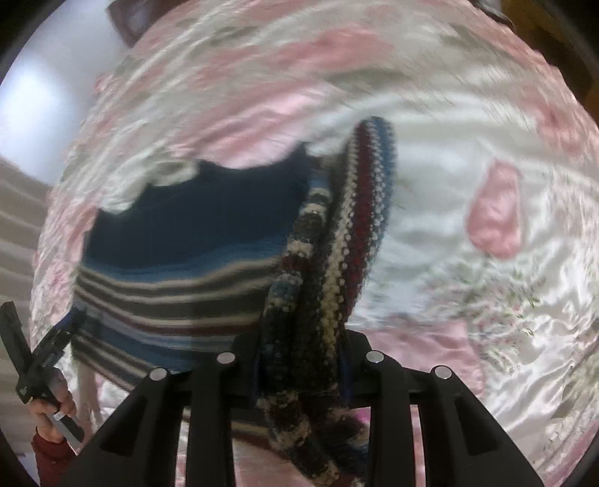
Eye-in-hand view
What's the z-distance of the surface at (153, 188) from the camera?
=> 0.285 metres
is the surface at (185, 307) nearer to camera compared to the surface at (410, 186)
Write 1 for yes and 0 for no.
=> 0
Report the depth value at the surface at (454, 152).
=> 0.163 metres
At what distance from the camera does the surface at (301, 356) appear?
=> 0.088 metres
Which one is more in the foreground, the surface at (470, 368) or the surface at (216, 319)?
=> the surface at (470, 368)
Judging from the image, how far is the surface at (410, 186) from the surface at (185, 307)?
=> 0.238 metres
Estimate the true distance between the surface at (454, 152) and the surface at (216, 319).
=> 0.271 metres
